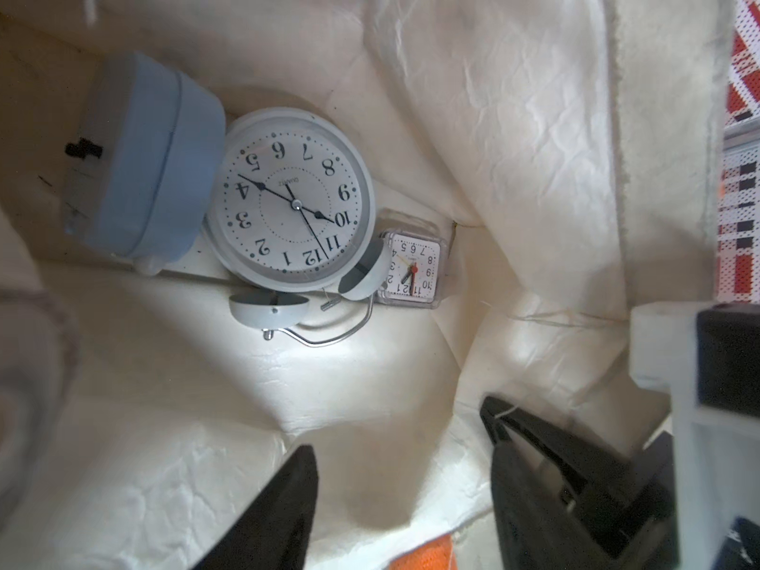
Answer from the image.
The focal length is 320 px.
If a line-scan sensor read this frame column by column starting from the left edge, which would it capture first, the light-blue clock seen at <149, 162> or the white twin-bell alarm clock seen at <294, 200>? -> the light-blue clock
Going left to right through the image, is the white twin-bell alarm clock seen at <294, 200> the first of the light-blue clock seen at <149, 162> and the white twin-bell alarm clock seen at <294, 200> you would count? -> no
